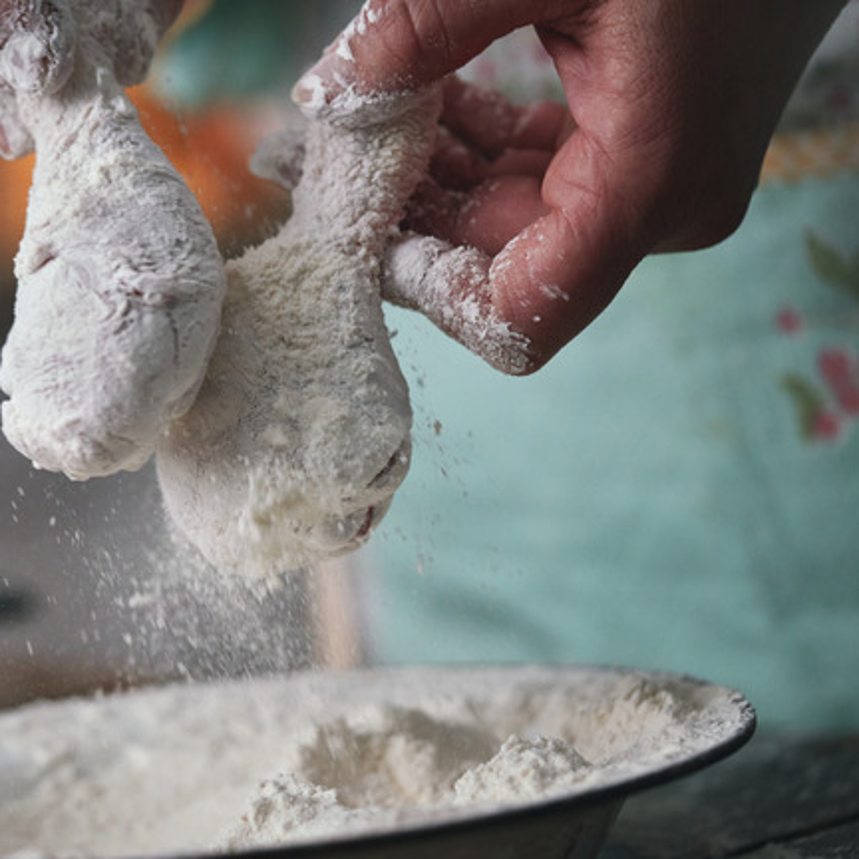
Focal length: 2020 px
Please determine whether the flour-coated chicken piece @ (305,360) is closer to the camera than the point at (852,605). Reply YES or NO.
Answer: YES
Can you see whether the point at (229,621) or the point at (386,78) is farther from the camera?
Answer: It's the point at (229,621).
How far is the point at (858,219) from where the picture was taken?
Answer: Close to 66.3 cm.
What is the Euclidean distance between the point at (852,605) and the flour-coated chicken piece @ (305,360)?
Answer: About 29.3 cm apart.
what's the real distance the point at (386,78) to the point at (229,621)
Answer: The distance is about 15.8 cm.
